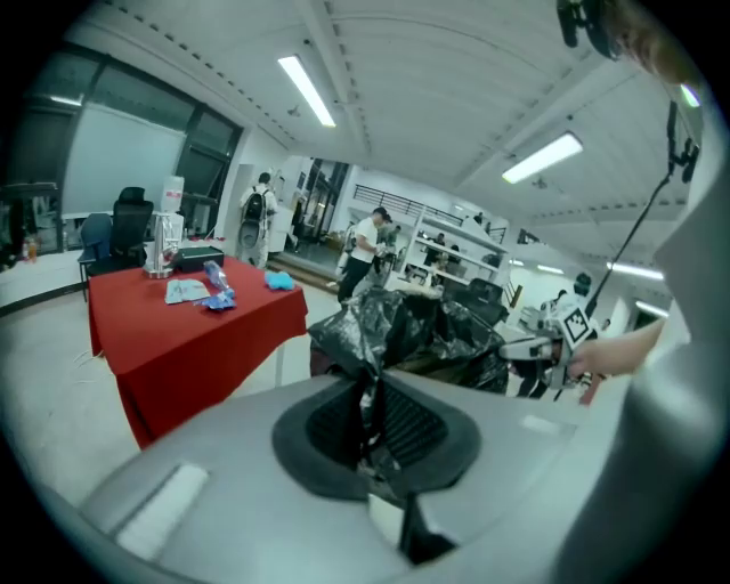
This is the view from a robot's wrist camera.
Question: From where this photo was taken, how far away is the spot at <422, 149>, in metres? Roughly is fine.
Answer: about 2.45 m

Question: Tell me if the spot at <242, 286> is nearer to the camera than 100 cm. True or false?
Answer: true

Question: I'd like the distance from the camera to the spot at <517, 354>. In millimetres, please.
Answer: about 242 mm

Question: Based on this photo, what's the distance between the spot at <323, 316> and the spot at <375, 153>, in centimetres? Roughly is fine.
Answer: about 345 cm

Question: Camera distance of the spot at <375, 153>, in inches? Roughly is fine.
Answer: about 122 in

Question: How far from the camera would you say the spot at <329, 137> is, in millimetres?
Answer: about 2823 mm

